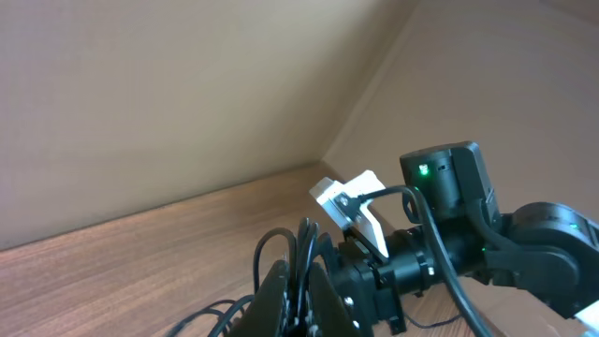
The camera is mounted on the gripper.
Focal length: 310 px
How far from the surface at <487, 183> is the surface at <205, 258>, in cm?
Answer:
51 cm.
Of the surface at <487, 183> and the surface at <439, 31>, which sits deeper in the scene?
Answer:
The surface at <439, 31>.
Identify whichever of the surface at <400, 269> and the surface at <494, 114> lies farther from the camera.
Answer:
The surface at <494, 114>.
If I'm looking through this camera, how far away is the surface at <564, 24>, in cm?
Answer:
62 cm.
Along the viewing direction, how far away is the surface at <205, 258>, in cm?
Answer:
60 cm.
